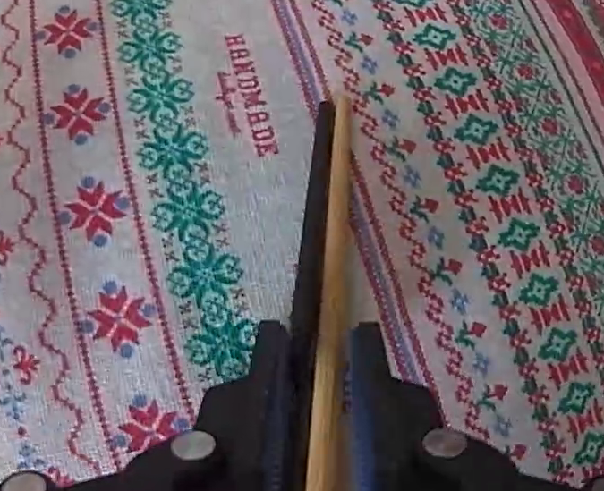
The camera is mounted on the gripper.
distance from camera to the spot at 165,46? 15.0 cm
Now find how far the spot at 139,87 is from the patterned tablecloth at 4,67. 4.2 cm
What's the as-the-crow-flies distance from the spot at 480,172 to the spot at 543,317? 4.9 cm
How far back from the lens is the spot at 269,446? 7.9 cm
